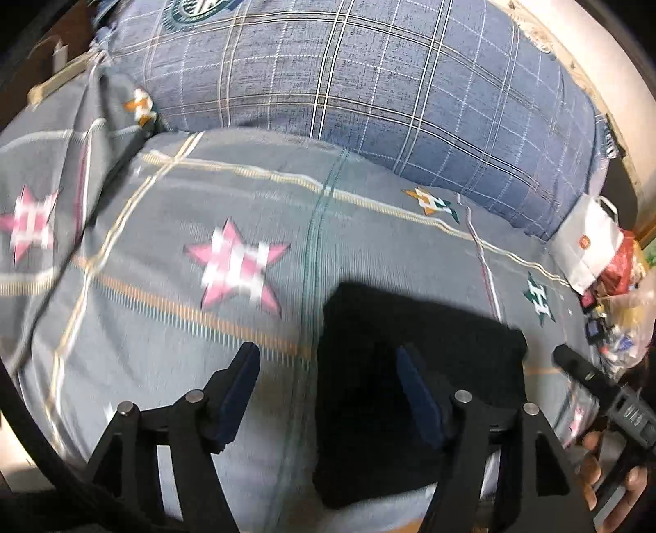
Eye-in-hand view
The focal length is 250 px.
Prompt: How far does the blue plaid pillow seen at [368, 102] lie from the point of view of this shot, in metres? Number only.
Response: 0.311

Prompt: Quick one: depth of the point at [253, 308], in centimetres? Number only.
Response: 19.8

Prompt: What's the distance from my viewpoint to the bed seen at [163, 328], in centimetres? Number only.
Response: 17.1

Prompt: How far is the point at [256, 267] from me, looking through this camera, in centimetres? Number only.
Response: 21.6

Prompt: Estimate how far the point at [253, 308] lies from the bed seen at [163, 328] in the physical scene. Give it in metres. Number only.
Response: 0.078

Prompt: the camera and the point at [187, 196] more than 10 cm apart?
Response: Yes.

